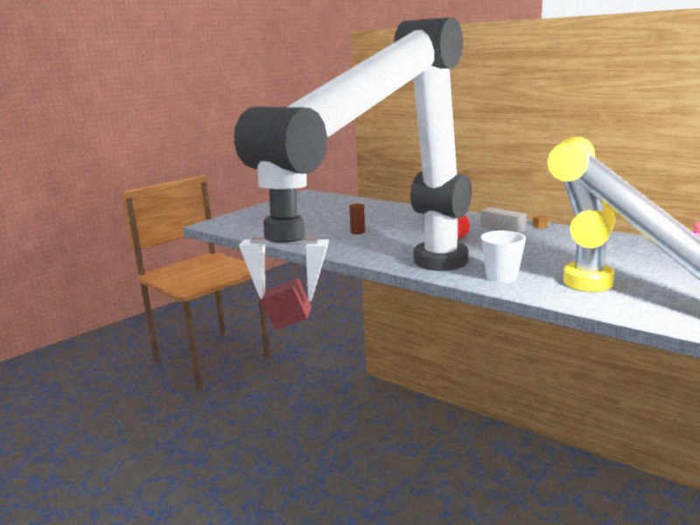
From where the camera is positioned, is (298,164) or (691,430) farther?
(691,430)

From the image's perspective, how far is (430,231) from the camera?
4.494 ft

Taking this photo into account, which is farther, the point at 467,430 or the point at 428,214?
the point at 467,430

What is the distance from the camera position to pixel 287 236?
0.929 meters

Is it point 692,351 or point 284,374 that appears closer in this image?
point 692,351

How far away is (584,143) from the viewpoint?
3.834 feet

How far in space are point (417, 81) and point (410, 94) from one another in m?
0.997

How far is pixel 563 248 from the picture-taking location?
4.825ft

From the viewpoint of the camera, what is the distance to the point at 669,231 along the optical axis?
3.481 feet

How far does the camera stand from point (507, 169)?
204.9 centimetres

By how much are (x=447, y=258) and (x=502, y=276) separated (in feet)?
0.438

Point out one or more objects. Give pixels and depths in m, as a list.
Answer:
- block [503,220]: 1.607 m
- cylinder [357,219]: 1.640 m
- cup [502,255]: 1.250 m

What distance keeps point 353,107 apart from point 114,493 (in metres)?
1.715

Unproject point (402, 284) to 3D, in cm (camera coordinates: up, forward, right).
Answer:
(-5.0, 135.1, 11.8)

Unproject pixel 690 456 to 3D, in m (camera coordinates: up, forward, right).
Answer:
(-0.622, 1.948, 1.093)

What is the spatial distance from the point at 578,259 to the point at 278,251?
735 millimetres

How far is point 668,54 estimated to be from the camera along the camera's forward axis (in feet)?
5.449

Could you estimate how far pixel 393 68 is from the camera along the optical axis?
1.071 m
